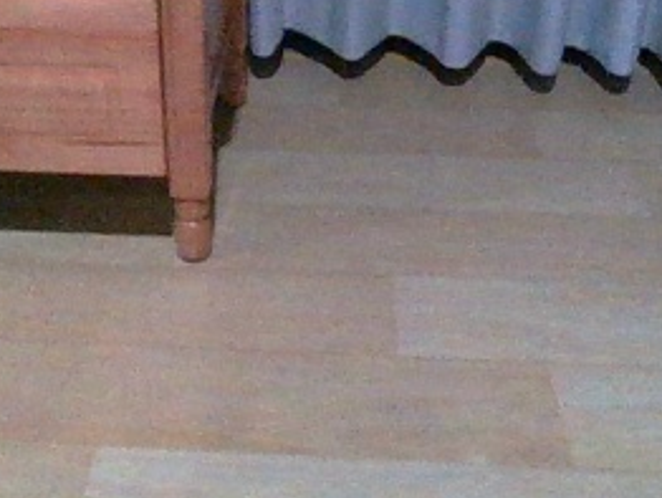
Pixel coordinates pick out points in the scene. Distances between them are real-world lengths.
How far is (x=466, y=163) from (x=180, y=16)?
49.5cm

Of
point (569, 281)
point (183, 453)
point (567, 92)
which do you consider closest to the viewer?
point (183, 453)

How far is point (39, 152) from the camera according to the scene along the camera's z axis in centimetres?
87.1

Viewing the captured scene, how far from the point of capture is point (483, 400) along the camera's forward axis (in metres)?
0.897

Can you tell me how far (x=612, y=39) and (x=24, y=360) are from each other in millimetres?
705

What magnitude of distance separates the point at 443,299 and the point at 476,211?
6.51 inches

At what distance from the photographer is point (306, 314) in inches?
38.84

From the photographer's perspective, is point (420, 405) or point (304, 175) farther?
point (304, 175)

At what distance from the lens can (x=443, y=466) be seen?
0.828 m

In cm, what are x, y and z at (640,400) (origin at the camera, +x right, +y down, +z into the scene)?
(27.1, 13.2, 90.5)

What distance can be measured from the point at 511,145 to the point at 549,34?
18.0cm

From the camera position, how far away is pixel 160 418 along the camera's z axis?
0.867 meters

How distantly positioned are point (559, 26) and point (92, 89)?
1.727 feet

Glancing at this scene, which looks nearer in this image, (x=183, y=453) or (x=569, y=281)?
(x=183, y=453)

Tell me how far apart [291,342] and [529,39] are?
17.59 inches

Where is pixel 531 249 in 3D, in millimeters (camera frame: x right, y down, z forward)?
(213, -1, 1087)

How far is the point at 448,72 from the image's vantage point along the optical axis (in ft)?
4.278

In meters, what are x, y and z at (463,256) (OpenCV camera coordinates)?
(0.139, 0.007, 1.071)

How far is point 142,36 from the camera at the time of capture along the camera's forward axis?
0.835 m

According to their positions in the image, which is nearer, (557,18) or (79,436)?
(79,436)

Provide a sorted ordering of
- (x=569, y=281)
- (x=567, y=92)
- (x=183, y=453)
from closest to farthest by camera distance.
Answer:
(x=183, y=453), (x=569, y=281), (x=567, y=92)

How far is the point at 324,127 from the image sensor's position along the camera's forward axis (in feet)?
4.129

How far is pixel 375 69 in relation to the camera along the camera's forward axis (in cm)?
137.6
